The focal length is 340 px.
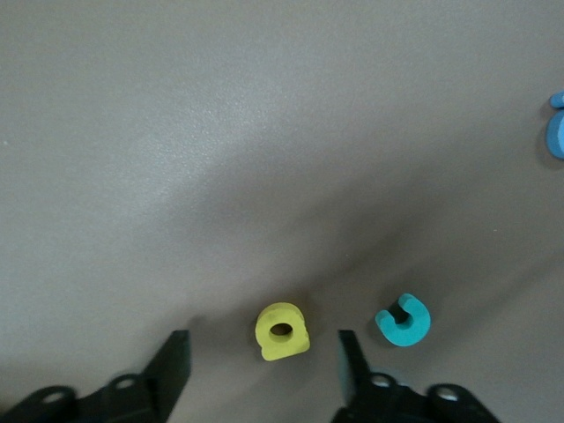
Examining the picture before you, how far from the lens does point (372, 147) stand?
16.2 centimetres

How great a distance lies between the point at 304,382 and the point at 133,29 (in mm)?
189

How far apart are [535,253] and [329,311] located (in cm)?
10.9

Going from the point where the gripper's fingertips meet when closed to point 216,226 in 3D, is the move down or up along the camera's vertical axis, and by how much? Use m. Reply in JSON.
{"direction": "up", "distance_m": 0.057}

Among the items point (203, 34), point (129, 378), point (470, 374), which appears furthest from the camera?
point (470, 374)

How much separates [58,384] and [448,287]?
0.20 m

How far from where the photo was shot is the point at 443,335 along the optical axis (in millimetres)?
176

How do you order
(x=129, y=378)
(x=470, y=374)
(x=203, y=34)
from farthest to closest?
(x=470, y=374)
(x=203, y=34)
(x=129, y=378)

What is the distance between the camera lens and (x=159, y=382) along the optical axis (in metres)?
0.12

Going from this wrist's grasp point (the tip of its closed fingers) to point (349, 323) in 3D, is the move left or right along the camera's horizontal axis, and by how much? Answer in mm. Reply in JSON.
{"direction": "right", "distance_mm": 43}

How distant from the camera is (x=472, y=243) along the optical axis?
170 mm

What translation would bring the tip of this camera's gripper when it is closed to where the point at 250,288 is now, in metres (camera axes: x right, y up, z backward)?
(-0.007, 0.026, -0.005)

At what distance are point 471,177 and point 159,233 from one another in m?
0.15

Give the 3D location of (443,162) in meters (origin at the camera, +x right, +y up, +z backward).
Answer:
(0.077, 0.026, -0.164)

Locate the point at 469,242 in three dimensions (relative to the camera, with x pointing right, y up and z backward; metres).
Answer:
(0.092, -0.014, -0.170)

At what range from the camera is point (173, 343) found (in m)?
0.14

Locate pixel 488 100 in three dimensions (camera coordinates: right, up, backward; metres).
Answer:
(0.097, 0.055, -0.161)

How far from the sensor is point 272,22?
0.15 metres

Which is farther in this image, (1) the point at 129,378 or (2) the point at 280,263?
(2) the point at 280,263

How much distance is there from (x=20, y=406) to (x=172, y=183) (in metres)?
0.10

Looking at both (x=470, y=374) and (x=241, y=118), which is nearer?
(x=241, y=118)

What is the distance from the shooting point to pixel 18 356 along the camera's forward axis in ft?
0.56

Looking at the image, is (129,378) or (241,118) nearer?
(129,378)

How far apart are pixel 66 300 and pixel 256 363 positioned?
100 millimetres

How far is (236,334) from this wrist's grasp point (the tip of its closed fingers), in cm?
1.6

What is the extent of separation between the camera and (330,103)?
15.9cm

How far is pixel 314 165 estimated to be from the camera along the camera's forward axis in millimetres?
163
